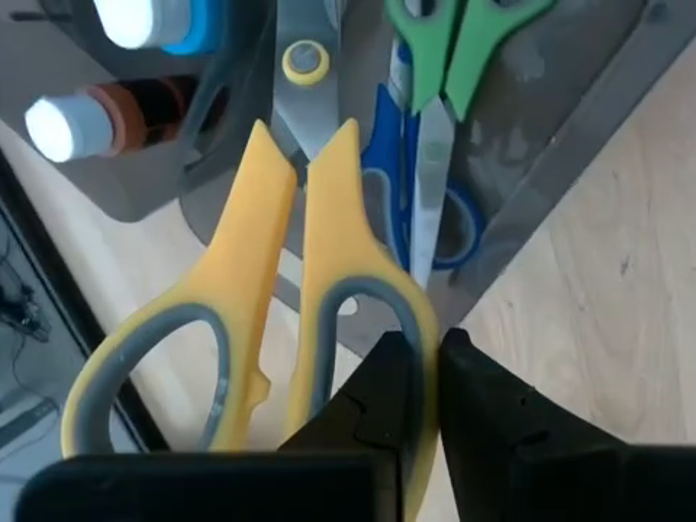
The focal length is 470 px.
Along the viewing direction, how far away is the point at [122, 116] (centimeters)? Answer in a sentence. Measured from the camera, the point at [122, 116] is 22.8 centimeters away.
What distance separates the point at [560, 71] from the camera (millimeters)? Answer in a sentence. From the lens, the point at [560, 71] is about 206 millimeters away.
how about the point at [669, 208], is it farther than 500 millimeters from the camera No
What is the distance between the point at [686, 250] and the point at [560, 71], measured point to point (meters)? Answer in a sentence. The vector from the point at [686, 250] to the point at [560, 71] has a length of 0.105 meters.
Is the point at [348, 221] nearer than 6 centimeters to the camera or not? No
